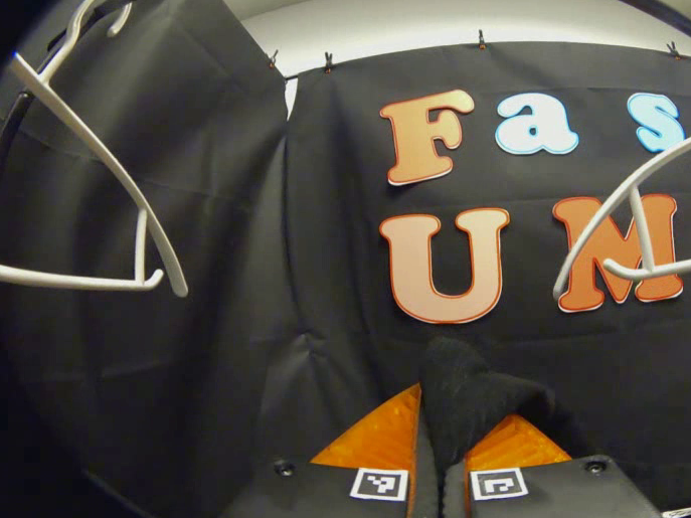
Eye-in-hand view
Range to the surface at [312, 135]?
99.9 cm
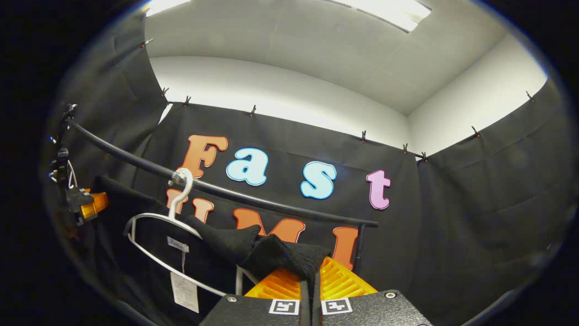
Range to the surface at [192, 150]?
102.4 cm
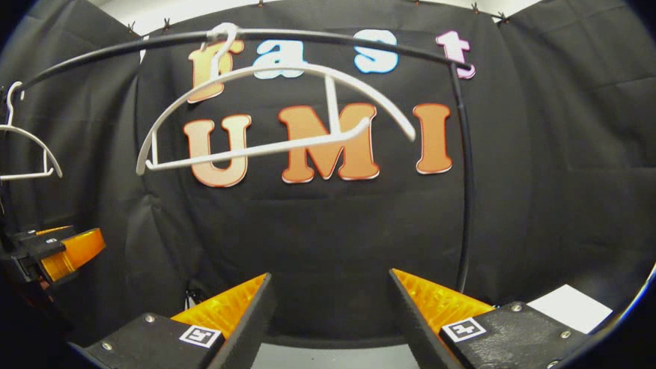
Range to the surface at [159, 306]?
77.5 cm
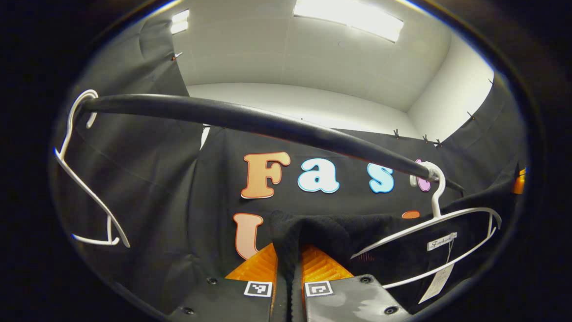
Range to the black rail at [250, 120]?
8.9 cm
